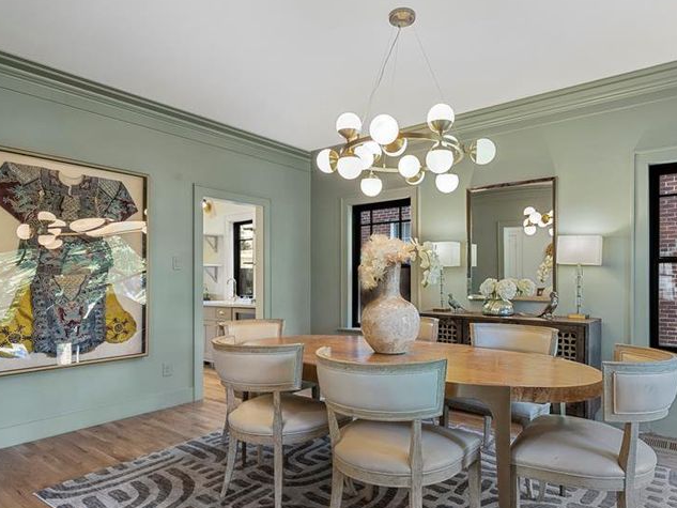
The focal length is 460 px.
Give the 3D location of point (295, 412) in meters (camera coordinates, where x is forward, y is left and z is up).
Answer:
(2.51, 0.23, -0.87)

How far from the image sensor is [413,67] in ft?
11.2

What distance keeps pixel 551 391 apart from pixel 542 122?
2.97 m

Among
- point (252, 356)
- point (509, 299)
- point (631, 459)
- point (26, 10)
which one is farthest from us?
point (509, 299)

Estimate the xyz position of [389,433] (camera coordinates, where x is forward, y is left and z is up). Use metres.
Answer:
(2.09, -0.24, -0.83)

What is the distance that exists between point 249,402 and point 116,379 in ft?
6.51

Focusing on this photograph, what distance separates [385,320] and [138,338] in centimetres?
269

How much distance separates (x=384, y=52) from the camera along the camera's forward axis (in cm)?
316

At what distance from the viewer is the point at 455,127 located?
458cm

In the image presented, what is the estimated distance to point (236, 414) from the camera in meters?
2.53

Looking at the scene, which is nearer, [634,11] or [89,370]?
[634,11]

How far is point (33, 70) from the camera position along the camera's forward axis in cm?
352

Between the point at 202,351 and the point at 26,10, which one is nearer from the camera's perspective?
the point at 26,10

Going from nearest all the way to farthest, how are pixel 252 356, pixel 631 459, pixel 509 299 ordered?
pixel 631 459, pixel 252 356, pixel 509 299

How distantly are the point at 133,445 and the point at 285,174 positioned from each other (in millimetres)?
3336

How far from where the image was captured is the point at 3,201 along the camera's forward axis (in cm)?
341

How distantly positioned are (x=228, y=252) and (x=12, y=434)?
3.91 meters

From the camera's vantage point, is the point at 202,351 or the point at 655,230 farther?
the point at 202,351

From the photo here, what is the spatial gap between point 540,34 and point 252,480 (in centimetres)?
330

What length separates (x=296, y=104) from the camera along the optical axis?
4187 millimetres

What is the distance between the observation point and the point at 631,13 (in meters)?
2.63

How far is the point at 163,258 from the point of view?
440cm

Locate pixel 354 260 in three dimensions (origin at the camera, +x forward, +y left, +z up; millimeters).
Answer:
(5556, -205, -81)
